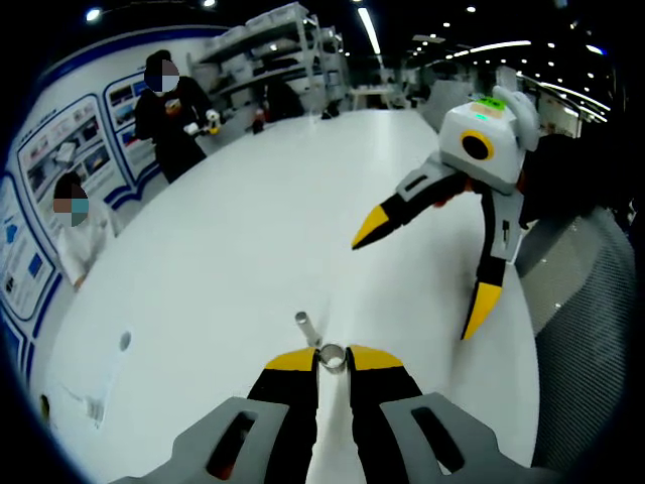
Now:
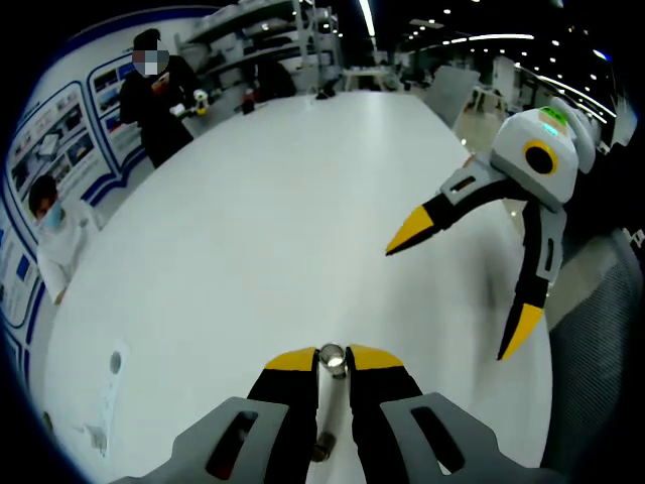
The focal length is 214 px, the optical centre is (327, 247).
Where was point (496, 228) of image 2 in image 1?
[478, 228]
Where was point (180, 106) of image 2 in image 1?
[194, 125]
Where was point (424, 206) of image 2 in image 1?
[381, 205]
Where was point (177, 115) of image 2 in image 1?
[191, 133]
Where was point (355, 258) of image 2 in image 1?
[339, 256]
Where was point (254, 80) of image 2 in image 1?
[264, 100]
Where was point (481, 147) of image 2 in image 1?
hidden
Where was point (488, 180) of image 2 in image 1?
[439, 177]
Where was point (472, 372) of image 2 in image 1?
[445, 358]
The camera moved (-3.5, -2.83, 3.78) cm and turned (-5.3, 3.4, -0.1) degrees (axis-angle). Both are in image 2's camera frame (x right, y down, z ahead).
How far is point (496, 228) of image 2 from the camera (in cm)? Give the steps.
In image 1: (478, 228)
Lens distortion: too large to triangulate
Estimated depth ≈ 26.0 cm
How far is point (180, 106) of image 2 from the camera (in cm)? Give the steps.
In image 1: (194, 125)
Lens distortion: too large to triangulate
Estimated depth ≈ 81.0 cm
